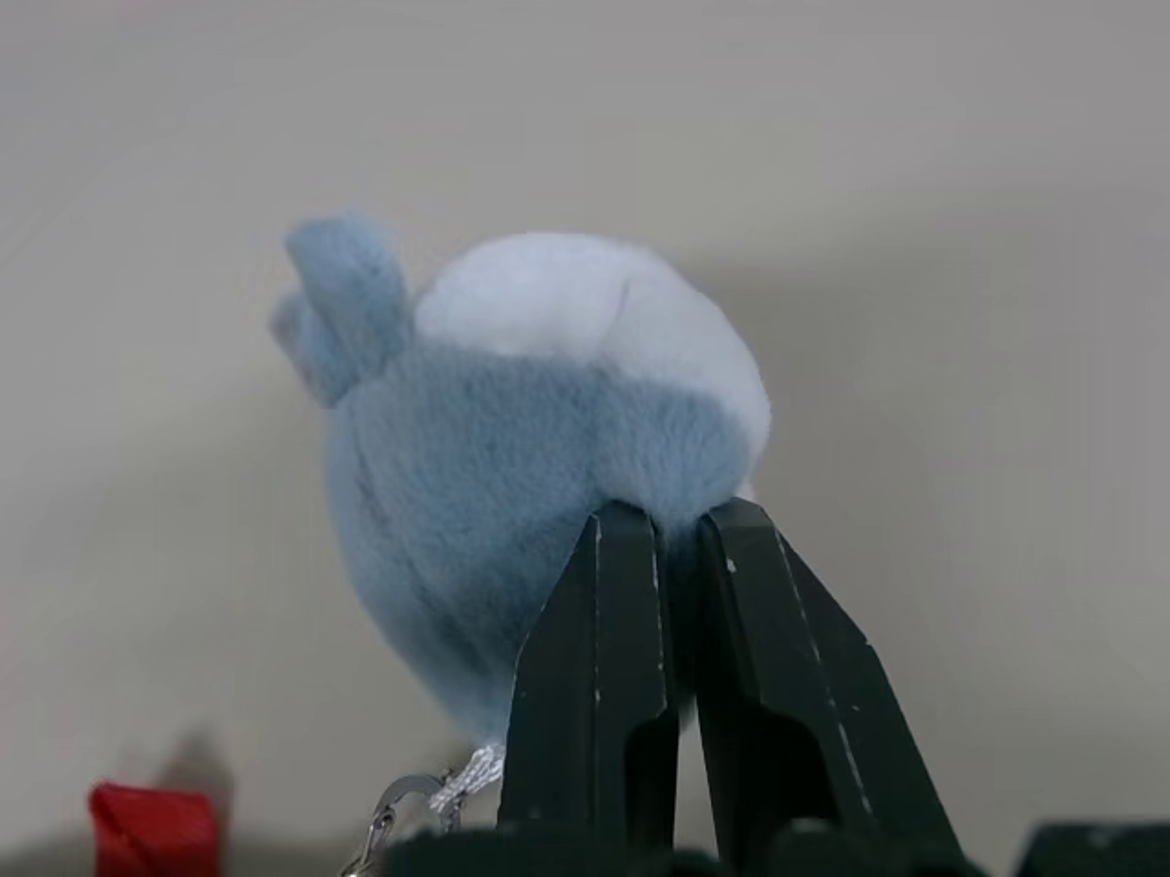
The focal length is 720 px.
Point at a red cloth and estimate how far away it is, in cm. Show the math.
Location: (156, 832)
Edges: (95, 830), (216, 830)
Apparent span = 216 - 95 = 121 px
True span ≈ 2.3 cm
Depth = focal length · true span / apparent span = 720 · 2.3 / 121 = 13.7 cm
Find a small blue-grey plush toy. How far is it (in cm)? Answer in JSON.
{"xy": [558, 379], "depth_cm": 9.3}
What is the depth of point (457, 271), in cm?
11.1
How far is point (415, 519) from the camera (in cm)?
9.6
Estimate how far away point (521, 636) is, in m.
0.09
